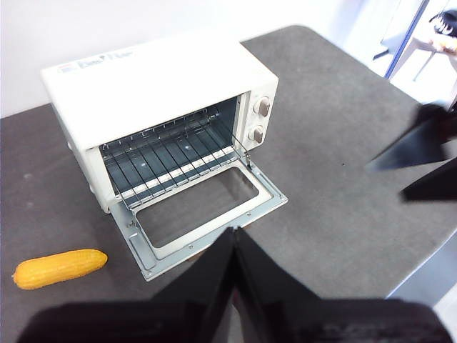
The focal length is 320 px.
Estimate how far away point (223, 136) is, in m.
0.709
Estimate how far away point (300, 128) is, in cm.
80.9
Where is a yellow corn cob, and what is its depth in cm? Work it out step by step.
Location: (36, 273)
Edges: (56, 254), (63, 280)
Apparent span = √((63 − 56)² + (280 − 254)²) = 27 px
Actual span ≈ 4.3 cm
Depth = focal length × actual span ÷ apparent span = 320 × 4.3 ÷ 27 = 51.0 cm
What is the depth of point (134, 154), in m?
0.668
